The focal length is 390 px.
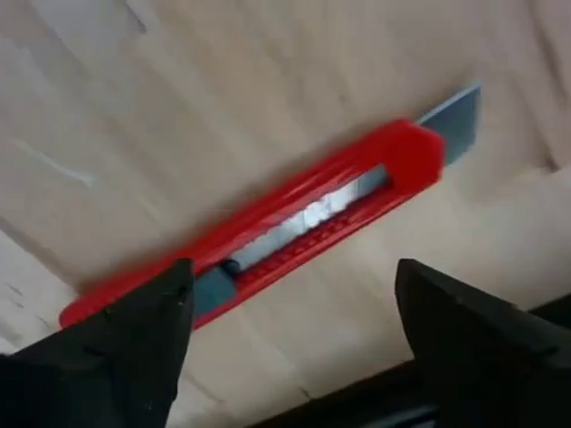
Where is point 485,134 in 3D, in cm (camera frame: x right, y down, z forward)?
(6.3, -2.5, 12.5)

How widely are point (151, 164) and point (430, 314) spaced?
9.5 centimetres

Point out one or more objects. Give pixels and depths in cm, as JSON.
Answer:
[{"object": "small red plastic utility knife", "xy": [271, 238], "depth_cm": 13.9}]

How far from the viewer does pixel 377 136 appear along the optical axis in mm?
120

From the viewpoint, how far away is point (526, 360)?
0.212ft

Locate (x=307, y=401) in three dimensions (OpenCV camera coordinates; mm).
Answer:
(11, 91, 190)

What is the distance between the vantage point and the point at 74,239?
0.142 meters

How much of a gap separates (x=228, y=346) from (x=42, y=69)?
0.127m

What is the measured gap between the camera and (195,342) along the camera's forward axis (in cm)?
17.0

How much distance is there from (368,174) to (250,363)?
10.4 cm

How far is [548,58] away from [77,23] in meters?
0.135

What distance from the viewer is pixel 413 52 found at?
0.112 metres

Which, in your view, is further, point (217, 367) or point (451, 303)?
point (217, 367)

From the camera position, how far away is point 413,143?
0.117 meters

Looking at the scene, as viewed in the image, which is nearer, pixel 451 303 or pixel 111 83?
pixel 451 303

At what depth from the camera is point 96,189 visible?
0.132 metres

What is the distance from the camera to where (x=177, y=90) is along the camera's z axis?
0.116 meters
